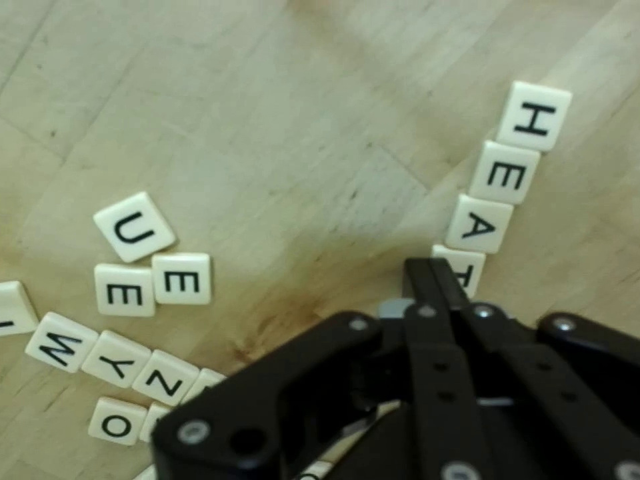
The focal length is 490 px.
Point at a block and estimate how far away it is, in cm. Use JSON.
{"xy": [132, 224], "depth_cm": 15.5}
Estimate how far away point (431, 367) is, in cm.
9.6
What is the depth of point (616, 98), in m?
0.154
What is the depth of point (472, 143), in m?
0.156
